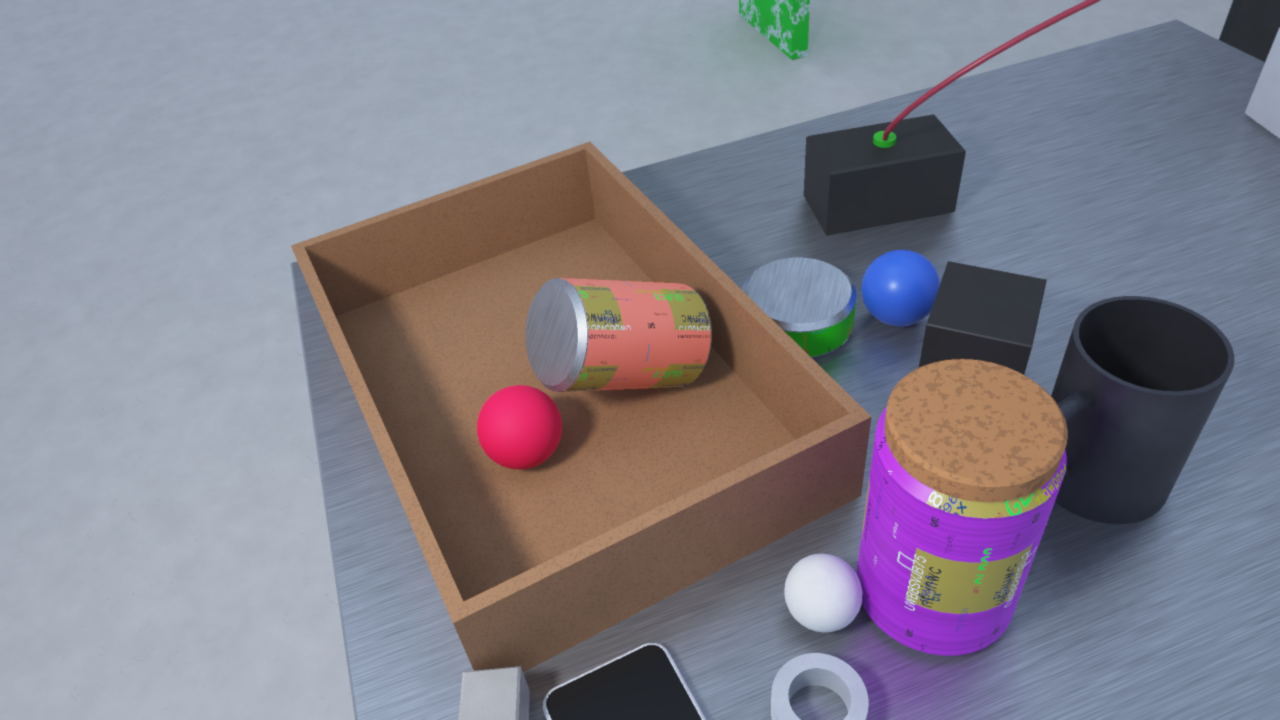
**Question:** For this image, determine the depth of the can at <806, 301>.
**Answer:** 672 millimeters.

**Question:** For this image, determine the depth of the ball at <900, 287>.
**Answer:** 656 millimeters.

**Question:** For this image, determine the depth of the spot at pixel <1114, 250>.
**Answer:** 738 millimeters.

**Question:** For this image, determine the depth of the spot at pixel <802, 654>.
**Answer:** 510 millimeters.

